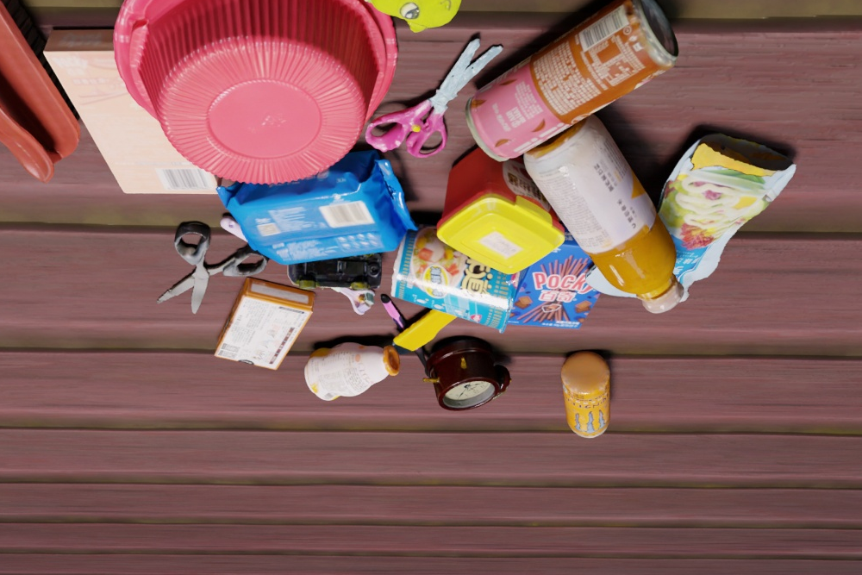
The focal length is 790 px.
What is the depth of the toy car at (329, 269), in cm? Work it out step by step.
Opposite edges: (290, 280), (382, 269)
True size ~ 9.0 cm
Size in the image = sqrt((382 - 290)**2 + (280 - 269)**2) = 93 px
Distance = focal length * true size / size in the image = 790 * 9.0 / 93 = 76.5 cm
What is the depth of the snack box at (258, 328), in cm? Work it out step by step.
Opposite edges: (276, 283), (254, 365)
True size ~ 9.5 cm
Size in the image = sqrt((276 - 254)**2 + (365 - 283)**2) = 85 px
Distance = focal length * true size / size in the image = 790 * 9.5 / 85 = 88.3 cm
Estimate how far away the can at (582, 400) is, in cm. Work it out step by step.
Opposite edges: (586, 350), (586, 438)
True size ~ 11.0 cm
Size in the image = 438 - 350 = 88 px
Distance = focal length * true size / size in the image = 790 * 11.0 / 88 = 98.8 cm
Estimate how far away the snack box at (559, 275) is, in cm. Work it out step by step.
Opposite edges: (565, 233), (565, 328)
True size ~ 9.5 cm
Size in the image = 328 - 233 = 95 px
Distance = focal length * true size / size in the image = 790 * 9.5 / 95 = 79.0 cm
